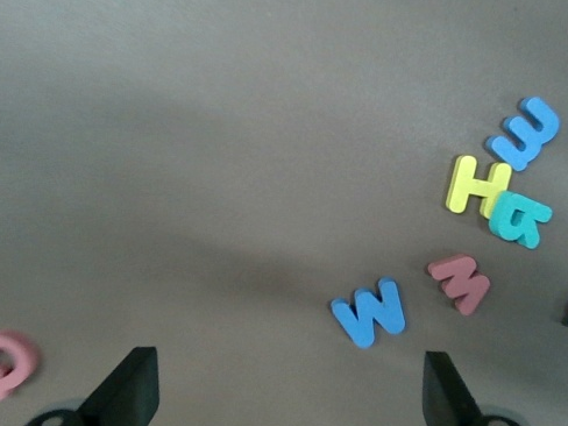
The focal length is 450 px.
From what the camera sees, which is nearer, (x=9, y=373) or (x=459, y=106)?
(x=459, y=106)

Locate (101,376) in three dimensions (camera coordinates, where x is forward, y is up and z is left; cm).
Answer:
(27.0, -9.4, 10.5)

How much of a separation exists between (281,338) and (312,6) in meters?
0.183

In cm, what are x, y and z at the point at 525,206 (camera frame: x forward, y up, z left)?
(23.4, 0.3, -13.1)

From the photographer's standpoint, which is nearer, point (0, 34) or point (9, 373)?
point (0, 34)

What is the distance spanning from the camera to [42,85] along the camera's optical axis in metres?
0.240

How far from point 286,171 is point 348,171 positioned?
0.034 metres

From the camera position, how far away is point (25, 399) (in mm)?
274

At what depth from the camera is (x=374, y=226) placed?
251 millimetres

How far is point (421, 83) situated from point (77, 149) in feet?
0.612

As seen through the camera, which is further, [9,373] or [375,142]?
[9,373]

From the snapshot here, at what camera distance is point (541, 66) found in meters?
0.232

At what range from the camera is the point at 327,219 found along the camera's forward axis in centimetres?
25.1

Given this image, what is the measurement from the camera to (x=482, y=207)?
24.2 cm

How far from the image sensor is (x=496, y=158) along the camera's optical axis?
0.242 m

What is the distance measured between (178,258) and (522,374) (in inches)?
8.52

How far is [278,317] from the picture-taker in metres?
0.262

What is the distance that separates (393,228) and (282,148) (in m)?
0.077

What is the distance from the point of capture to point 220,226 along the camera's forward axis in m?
0.252

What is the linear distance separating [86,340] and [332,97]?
194mm

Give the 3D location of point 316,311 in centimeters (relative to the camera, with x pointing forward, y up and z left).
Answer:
(26.1, -5.7, -1.9)
